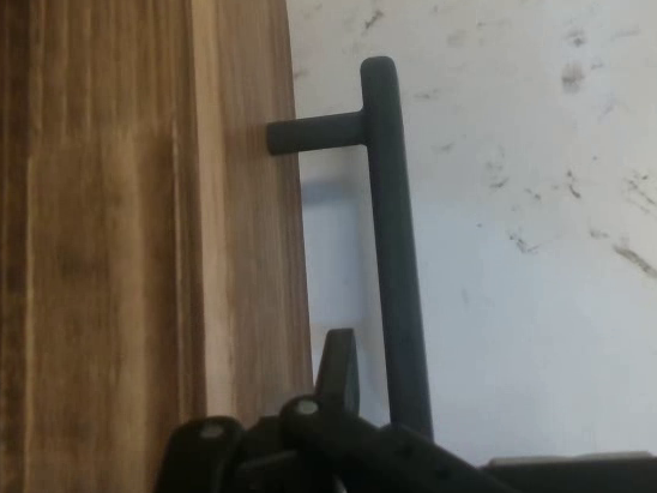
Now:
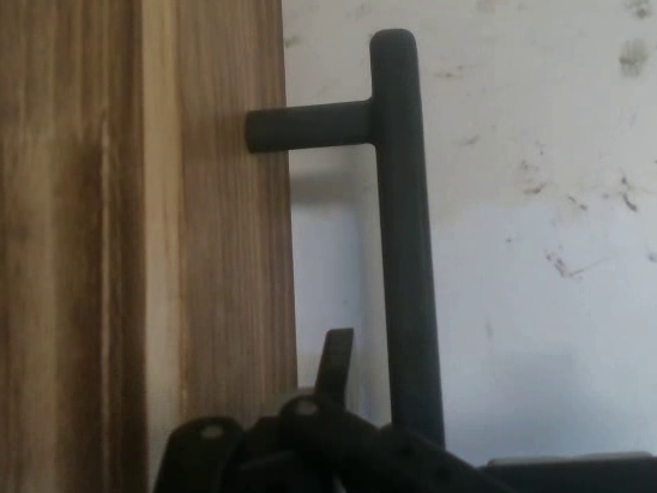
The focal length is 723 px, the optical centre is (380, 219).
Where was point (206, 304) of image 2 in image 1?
[243, 258]
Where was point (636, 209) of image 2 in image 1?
[579, 196]
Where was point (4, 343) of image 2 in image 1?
[105, 277]
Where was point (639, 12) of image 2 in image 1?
[576, 41]
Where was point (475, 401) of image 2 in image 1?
[456, 356]
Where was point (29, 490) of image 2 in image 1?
[125, 378]
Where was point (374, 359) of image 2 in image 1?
[373, 326]
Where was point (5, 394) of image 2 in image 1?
[106, 312]
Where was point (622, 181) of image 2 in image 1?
[568, 175]
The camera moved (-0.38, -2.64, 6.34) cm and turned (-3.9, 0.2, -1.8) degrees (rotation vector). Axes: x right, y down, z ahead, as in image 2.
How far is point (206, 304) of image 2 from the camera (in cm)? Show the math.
Same point in image 1: (243, 258)
Lens distortion: small
With the camera's turn undone = (243, 258) rotated by (3.9, -0.2, 1.8) degrees = (240, 204)
Shift in y = 204 - 304 = -100 px
Pixels from centre = 204 - 219 = -15 px
Depth = (focal length · move down - pixels from centre · move ahead) / shift = (723 · (-2.64) - (-15) · 6.34) / (-100) = (-1908.72 - (-95.1)) / (-100) = -1813.62 / (-100) = 18.1 cm
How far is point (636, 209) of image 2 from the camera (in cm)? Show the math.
Same point in image 1: (579, 196)
Lens distortion: small
With the camera's turn undone = (579, 196) rotated by (3.9, -0.2, 1.8) degrees = (579, 153)
Shift in x = 579 - 636 = -57 px
Pixels from centre = 579 - 380 = 199 px
Depth = (focal length · move right - pixels from centre · move ahead) / shift = (723 · (-0.38) - 199 · 6.34) / (-57) = (-274.74 - 1261.66) / (-57) = -1536.4 / (-57) = 27.0 cm
